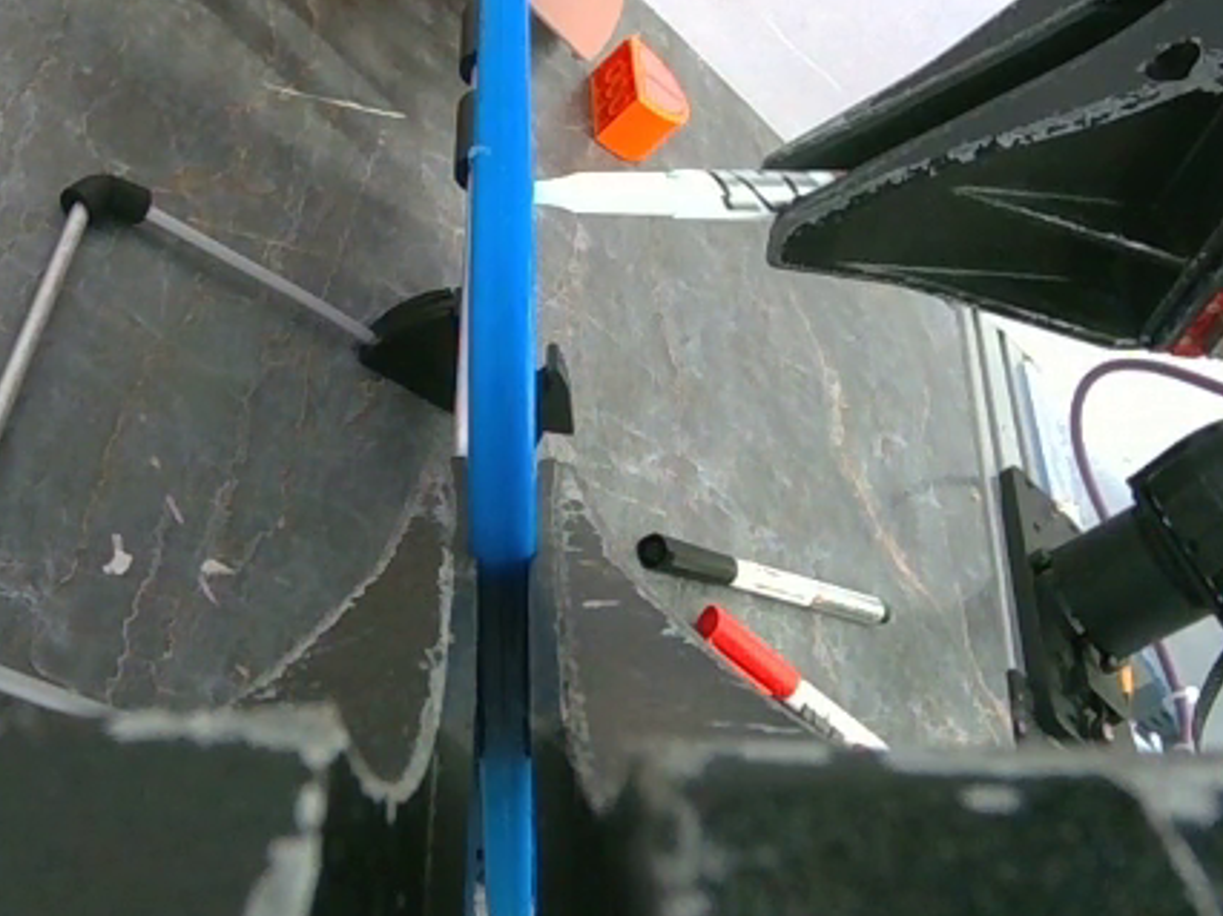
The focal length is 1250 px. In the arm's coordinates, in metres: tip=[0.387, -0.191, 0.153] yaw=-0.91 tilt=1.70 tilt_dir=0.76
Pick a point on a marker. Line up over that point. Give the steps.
Marker: at (673, 555)
Where the gripper would land: (36, 913)
Offset right in the picture ≈ 0.177 m
Offset up in the picture ≈ 0.170 m
Picture right, in the arm's axes = (cos(yaw), sin(yaw)) = (cos(-0.91), sin(-0.91)) = (0.614, -0.790)
Picture up, in the arm's axes = (-sin(yaw), cos(yaw)) = (0.790, 0.614)
Move = offset right · picture right + offset up · picture up = 0.177 · (0.614, -0.790) + 0.170 · (0.790, 0.614) = (0.243, -0.035) m
New position = tip + move = (0.387, -0.191) + (0.243, -0.035) = (0.630, -0.226) m
Distance to move = √(0.243² + (-0.035)²) = 0.246 m
Lined up before moving (within 0.02 m)? 0.246 ≥ 0.02, so no
